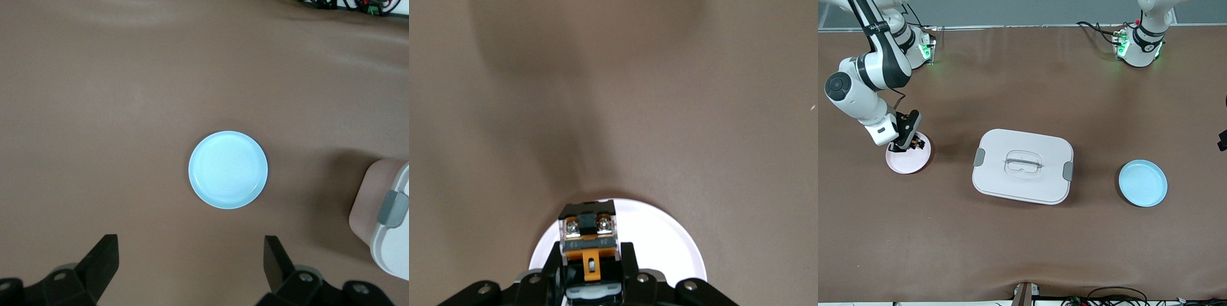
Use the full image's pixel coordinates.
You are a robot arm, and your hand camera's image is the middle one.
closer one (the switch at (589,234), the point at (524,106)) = The switch at (589,234).
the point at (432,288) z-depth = 0.30 m.
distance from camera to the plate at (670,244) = 0.28 m.
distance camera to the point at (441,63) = 0.30 m.
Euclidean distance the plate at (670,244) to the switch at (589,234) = 0.18 m.
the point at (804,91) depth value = 0.29 m.
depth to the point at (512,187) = 0.30 m.
